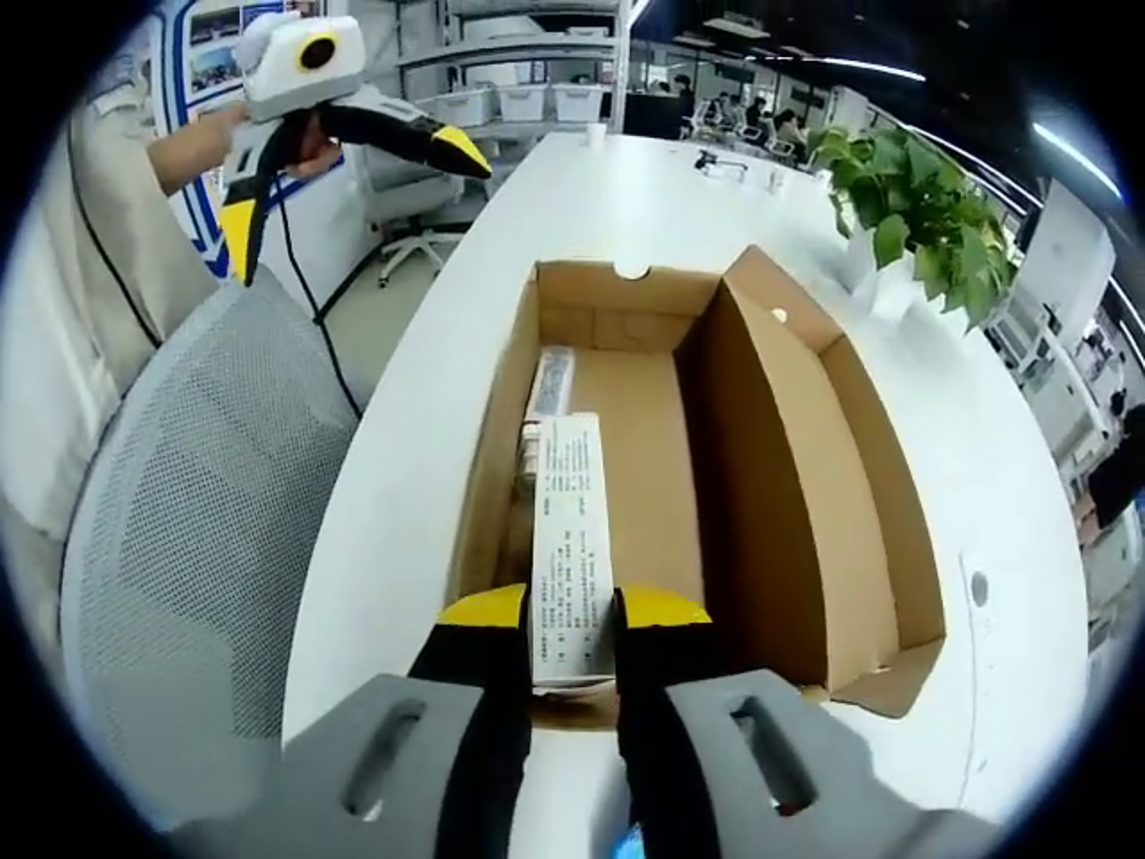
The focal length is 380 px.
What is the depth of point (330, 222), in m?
1.453
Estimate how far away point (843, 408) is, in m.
0.284
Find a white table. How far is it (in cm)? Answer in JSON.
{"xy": [412, 448], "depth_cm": 27.2}
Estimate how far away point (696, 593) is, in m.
0.209
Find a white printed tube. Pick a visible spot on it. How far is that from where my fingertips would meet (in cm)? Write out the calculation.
Where the fingertips would meet: at (605, 577), depth ≈ 12.8 cm
White printed tube: at (569, 537), depth ≈ 13.3 cm
Forward = object depth - fingertip depth = 13.3 - 12.8 = 0.5 cm
Right of the fingertips ≈ -1.3 cm
Down from the fingertips ≈ -1.4 cm
Straight-line distance = √(forward² + right² + down²) = √(0.5² + (-1.3)² + (-1.4)²) = 2.0 cm
